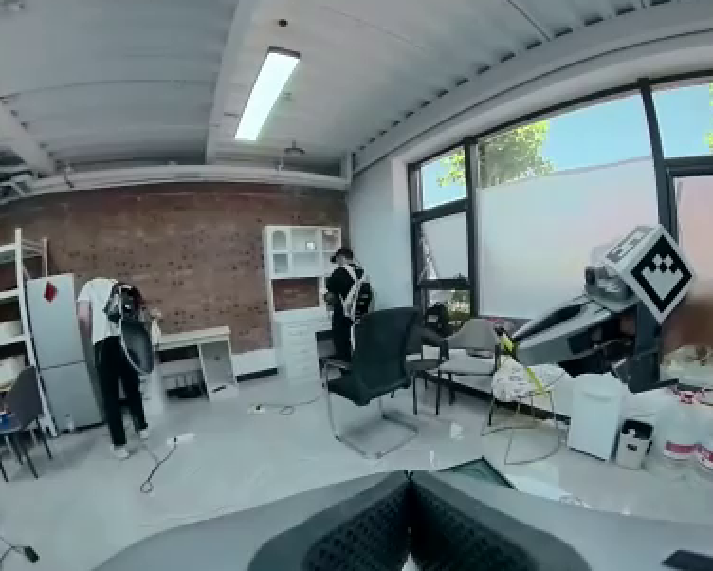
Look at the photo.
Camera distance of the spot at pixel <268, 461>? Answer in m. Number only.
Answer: 2.00
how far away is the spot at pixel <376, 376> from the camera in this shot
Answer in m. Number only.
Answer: 2.05
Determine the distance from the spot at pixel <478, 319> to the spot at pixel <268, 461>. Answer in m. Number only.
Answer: 2.39
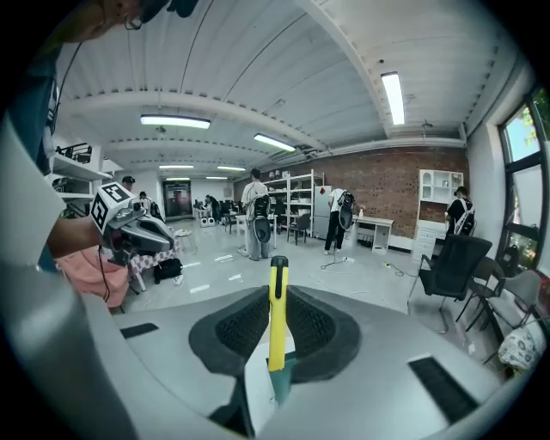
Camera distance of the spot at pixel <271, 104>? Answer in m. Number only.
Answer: 2.17
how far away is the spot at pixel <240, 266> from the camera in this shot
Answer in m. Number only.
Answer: 2.59
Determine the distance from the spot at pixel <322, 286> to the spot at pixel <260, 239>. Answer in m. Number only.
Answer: 1.45
